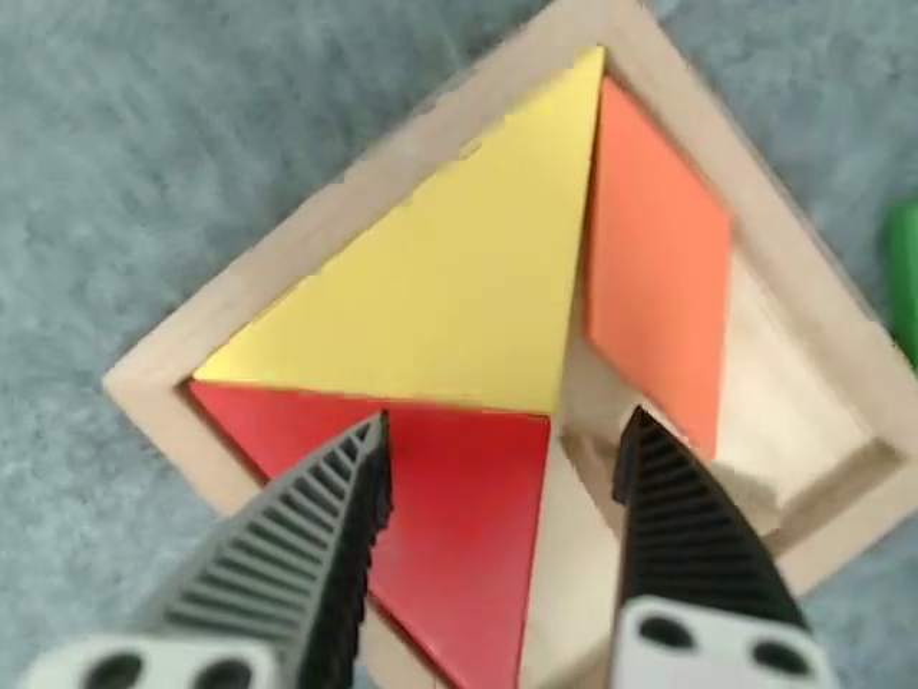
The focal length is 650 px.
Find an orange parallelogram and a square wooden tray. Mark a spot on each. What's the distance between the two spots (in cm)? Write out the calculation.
Orange parallelogram: pixel (654, 273), depth: about 12.1 cm
Square wooden tray: pixel (149, 386), depth: about 12.2 cm
Offset in the image plane: about 9.7 cm
Depth offset = 12.2 - 12.1 = 0.1 cm
Straight-line distance = sqrt(offset in the image plane^2 + depth offset^2) = sqrt(9.7^2 + 0.1^2) = 9.7 cm
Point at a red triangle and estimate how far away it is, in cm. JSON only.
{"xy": [459, 533], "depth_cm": 12.8}
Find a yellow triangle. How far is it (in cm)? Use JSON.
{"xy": [429, 296], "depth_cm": 12.1}
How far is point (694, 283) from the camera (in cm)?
12.2
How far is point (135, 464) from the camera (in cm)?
13.2
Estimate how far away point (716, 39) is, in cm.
12.4
